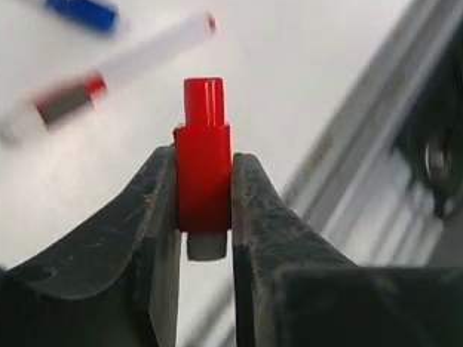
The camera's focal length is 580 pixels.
Question: Locate the short red plastic cap and estimate the distance from the camera (cm).
Answer: x=202, y=141, 13.0 cm

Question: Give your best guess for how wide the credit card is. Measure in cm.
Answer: I'd need a view that shows the credit card, and this one doesn't.

